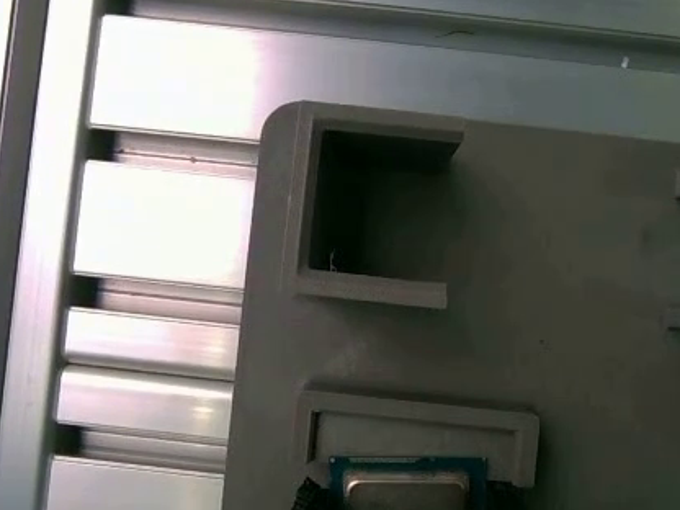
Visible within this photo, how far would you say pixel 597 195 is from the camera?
0.16 meters

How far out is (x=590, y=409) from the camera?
16.2 cm

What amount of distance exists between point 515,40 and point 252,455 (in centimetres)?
13.1

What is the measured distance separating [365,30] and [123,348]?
0.11 meters

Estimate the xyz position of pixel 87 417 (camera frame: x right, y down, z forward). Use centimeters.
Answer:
(-6.8, 4.4, 17.6)

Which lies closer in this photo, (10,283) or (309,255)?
(309,255)

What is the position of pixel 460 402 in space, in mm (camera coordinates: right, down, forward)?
(31, 38, 163)

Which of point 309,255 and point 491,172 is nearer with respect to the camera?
point 309,255

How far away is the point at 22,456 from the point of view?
17.6 cm

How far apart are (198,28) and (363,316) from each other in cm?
9.0

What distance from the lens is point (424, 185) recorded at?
16.6 centimetres

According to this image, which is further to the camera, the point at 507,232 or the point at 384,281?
the point at 507,232

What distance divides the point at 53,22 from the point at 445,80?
0.11 metres

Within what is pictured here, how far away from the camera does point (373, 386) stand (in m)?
0.17

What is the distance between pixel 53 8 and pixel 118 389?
0.10m

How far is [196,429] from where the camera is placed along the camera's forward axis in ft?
0.57

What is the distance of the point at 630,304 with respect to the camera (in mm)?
162

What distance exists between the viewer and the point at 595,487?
0.529 feet

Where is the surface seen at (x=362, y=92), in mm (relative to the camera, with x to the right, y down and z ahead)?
(6, -44, 173)

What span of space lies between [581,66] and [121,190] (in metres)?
0.13

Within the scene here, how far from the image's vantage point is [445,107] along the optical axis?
0.563 ft
